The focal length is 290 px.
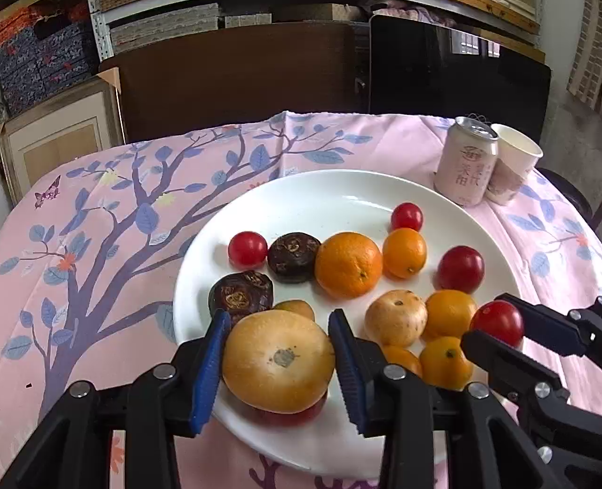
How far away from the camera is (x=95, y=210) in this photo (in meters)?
0.284

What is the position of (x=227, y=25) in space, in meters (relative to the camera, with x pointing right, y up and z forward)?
(-0.229, 0.738, 0.747)

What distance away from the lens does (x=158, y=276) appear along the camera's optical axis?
0.729 ft

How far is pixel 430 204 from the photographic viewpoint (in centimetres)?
25.4

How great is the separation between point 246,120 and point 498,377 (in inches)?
39.56

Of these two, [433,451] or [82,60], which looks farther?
[82,60]

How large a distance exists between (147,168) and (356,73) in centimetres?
83.5

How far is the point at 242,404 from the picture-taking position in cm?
13.7

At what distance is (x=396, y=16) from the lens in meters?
0.769

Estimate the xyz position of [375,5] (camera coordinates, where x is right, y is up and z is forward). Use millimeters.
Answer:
(303, 896, 792)

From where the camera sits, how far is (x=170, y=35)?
2.362ft

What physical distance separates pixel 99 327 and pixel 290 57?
93.6 centimetres

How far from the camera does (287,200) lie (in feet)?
0.860

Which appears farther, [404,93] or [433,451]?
[404,93]

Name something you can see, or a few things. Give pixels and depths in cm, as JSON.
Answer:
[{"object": "white plate", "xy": [330, 190], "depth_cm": 27.4}]

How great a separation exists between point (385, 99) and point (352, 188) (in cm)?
77.6

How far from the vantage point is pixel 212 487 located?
0.380ft

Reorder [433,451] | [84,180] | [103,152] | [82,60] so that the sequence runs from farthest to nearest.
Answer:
[82,60]
[103,152]
[84,180]
[433,451]
